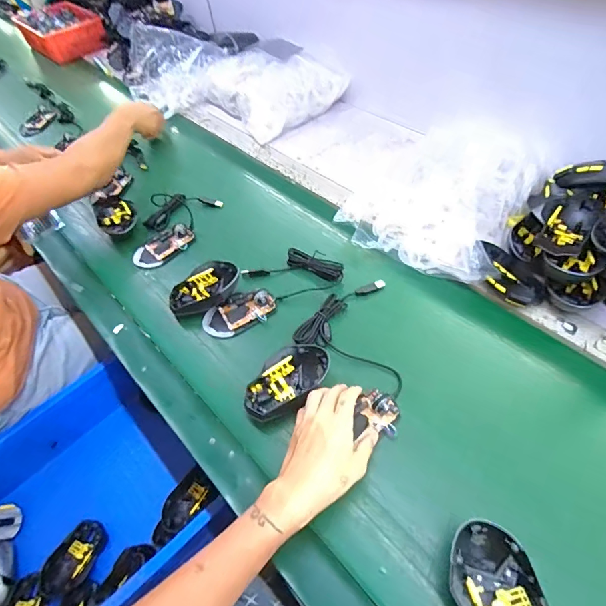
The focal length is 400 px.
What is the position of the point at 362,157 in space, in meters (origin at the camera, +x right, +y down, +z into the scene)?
(0.121, -0.298, 0.808)

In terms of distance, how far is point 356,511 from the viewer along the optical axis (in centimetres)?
43.3

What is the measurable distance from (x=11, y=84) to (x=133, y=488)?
4.025ft

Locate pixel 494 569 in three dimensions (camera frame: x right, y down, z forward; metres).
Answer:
(0.186, 0.260, 0.385)

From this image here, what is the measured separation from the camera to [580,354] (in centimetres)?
52.1

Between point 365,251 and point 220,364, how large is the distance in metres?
0.30

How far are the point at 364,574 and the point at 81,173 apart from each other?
2.353ft

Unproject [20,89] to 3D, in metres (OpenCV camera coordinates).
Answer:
(-0.873, -0.658, 1.221)

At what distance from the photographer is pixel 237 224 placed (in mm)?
732

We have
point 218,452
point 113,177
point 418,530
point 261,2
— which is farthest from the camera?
point 261,2

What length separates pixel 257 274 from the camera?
641 millimetres

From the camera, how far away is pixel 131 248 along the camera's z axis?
70.2 centimetres

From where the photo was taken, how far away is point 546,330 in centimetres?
54.4

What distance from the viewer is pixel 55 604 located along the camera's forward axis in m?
0.67

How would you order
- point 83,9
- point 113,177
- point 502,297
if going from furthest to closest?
point 83,9 → point 113,177 → point 502,297

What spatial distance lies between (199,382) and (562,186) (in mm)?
640

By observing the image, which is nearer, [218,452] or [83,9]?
[218,452]

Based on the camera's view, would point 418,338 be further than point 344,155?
No

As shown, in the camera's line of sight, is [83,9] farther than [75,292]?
Yes

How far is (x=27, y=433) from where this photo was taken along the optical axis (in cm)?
75.6

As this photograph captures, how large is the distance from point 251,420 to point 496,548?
0.30 metres

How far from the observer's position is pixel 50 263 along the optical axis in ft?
2.33

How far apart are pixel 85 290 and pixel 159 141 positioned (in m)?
0.46
